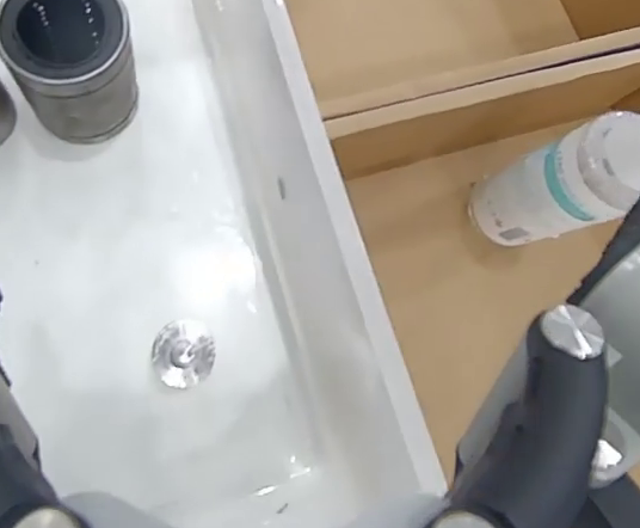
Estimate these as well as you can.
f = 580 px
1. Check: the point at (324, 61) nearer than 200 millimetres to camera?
no
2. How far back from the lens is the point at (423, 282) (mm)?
296 millimetres
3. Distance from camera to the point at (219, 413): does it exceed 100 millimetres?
yes
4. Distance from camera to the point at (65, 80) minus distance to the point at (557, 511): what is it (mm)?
127 millimetres
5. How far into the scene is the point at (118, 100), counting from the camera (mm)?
240 millimetres
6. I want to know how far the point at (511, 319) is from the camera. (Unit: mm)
305 millimetres
